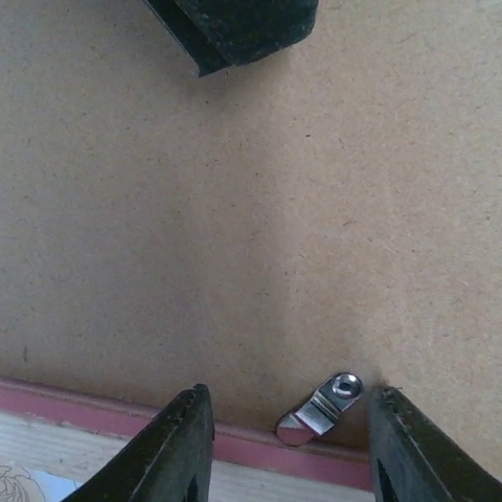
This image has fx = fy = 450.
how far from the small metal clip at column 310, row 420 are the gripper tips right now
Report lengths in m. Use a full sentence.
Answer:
The small metal clip at column 310, row 420 lies roughly 0.006 m from the fingertips.
